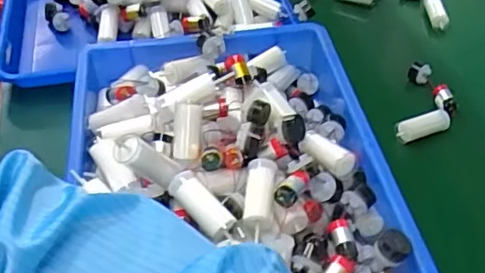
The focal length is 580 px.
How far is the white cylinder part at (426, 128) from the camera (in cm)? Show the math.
Edge pixels: (396, 135), (450, 116)
Real size ≈ 5.6 cm
Apparent size = √((450 - 396)² + (135 - 116)²) = 57 px
Distance from the camera = focal length · real size / apparent size = 580 · 5.6 / 57 = 57.0 cm
